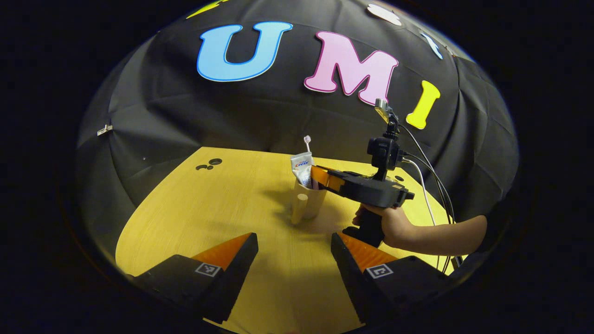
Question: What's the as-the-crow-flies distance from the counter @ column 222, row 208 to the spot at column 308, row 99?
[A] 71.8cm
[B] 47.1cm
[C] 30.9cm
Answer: B

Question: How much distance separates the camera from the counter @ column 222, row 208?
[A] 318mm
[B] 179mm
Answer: A

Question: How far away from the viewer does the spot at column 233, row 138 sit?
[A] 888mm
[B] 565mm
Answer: B

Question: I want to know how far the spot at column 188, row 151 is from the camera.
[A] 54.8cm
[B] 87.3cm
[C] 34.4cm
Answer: A

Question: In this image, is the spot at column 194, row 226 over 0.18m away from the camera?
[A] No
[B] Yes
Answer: B

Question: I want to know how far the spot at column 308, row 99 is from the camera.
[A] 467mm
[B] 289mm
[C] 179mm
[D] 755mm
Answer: A

